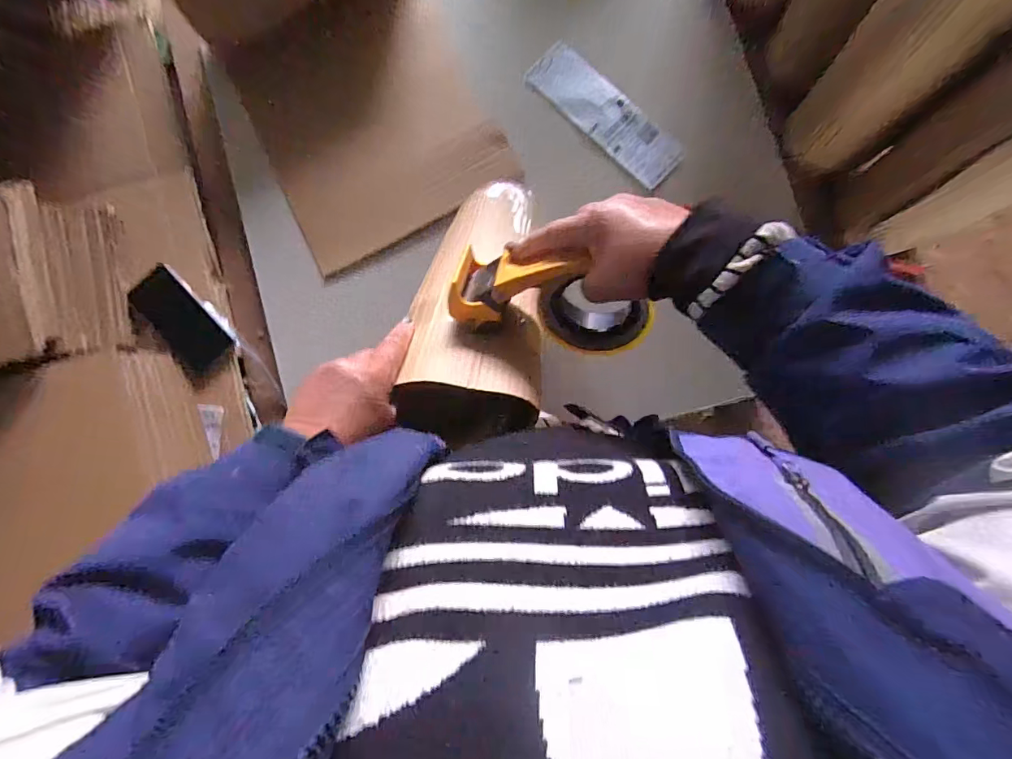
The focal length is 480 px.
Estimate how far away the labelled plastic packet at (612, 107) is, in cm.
72.7
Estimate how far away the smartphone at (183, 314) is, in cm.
71.7
